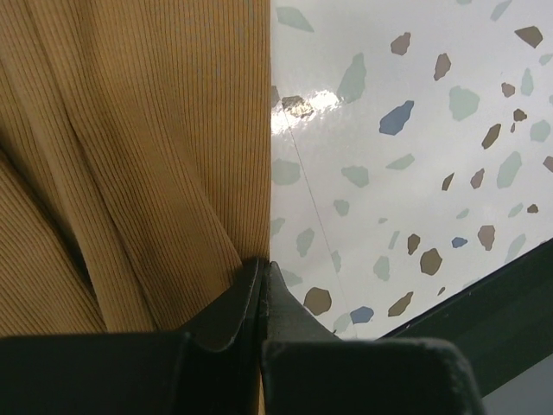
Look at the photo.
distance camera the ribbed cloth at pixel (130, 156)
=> 12 cm
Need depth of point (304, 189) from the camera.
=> 15 cm
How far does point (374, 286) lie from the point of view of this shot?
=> 18 cm
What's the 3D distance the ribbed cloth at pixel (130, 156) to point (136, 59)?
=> 3 cm
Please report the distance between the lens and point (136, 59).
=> 11 cm
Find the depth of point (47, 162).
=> 11 cm
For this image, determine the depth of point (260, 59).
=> 12 cm
